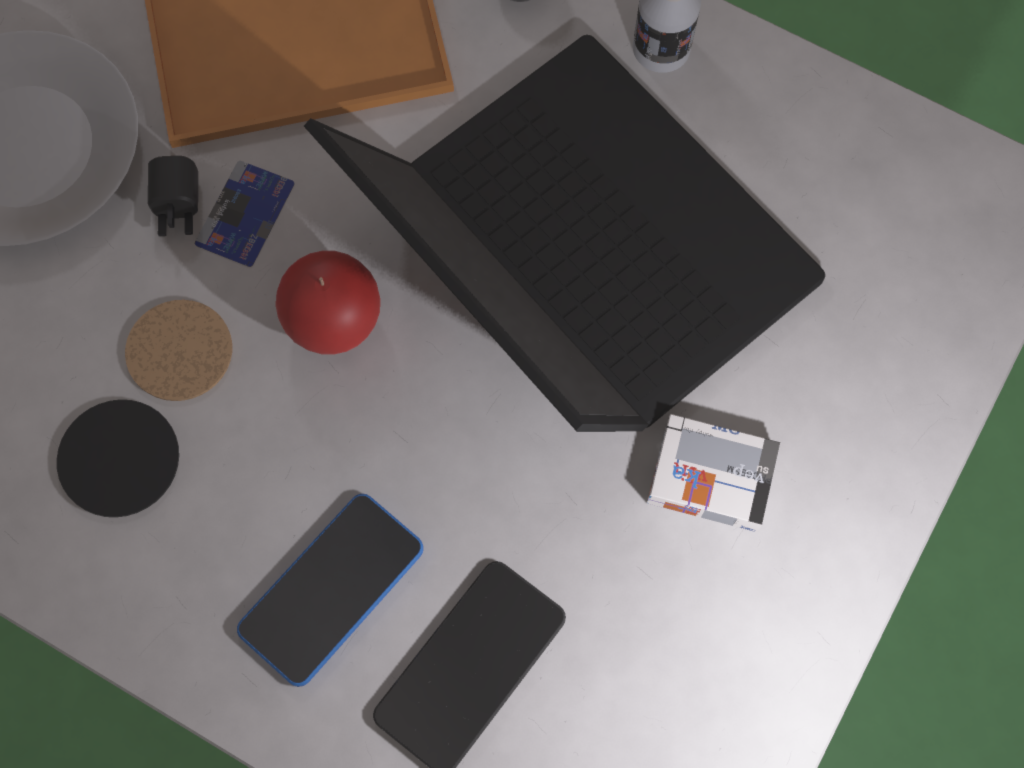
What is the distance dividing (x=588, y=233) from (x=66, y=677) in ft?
3.29

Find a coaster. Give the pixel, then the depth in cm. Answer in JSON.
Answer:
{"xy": [178, 350], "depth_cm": 116.8}

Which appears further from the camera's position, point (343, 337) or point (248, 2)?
point (248, 2)

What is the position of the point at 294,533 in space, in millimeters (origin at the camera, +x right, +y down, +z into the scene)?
(-170, 117, 1124)

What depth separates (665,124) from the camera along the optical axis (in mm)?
1226

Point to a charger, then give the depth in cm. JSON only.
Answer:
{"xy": [173, 191], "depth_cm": 117.4}

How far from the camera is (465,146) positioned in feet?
4.00

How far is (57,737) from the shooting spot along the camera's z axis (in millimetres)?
1780

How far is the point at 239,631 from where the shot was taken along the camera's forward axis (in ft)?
3.58

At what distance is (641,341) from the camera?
1163 mm

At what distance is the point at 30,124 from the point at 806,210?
66.7 cm

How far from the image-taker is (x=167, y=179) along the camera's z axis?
1.18 metres

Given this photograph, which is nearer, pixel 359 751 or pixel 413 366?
pixel 359 751

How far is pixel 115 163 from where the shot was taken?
120.7 cm

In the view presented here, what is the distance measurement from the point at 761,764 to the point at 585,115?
21.70 inches

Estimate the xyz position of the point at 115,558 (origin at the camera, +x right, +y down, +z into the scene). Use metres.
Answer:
(-0.308, 0.136, 1.117)

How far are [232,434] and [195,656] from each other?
0.581 feet

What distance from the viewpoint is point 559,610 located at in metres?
1.10

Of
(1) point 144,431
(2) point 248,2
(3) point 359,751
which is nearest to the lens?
(3) point 359,751
